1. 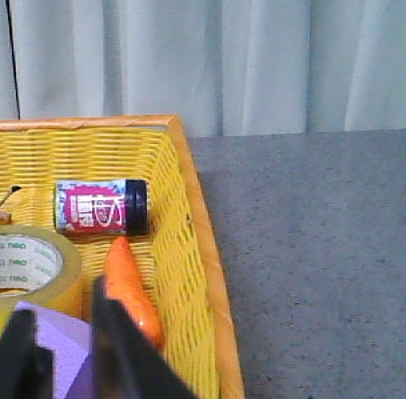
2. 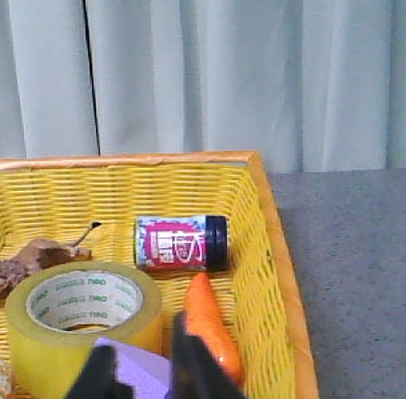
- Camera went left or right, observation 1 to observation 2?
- left
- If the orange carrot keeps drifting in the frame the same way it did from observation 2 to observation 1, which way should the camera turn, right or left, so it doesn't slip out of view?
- left
